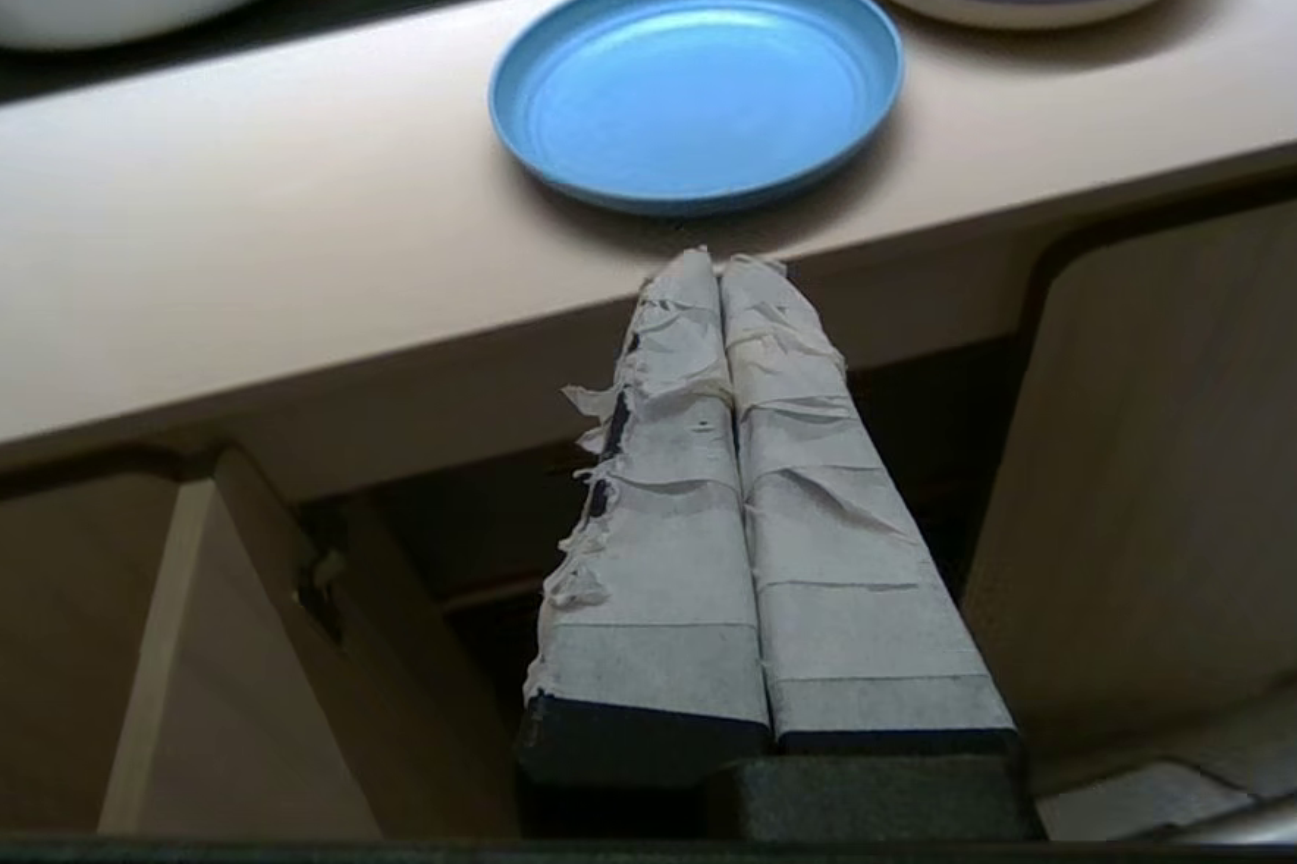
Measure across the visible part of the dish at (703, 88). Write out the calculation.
Actual size ≈ 19.5 cm
Edges: (492, 119), (903, 60)
Size in pixels = √((903 - 492)² + (119 - 60)²) = 415 px
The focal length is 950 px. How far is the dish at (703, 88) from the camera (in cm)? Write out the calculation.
Distance from the camera = focal length × actual size / size in pixels = 950 × 19.5 / 415 = 44.6 cm
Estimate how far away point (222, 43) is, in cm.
57.7
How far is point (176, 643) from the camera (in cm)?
36.2
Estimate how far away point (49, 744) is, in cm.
58.1
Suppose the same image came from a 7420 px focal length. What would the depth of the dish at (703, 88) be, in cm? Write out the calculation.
Distance from the camera = focal length × actual size / size in pixels = 7420 × 19.5 / 415 = 348.7 cm
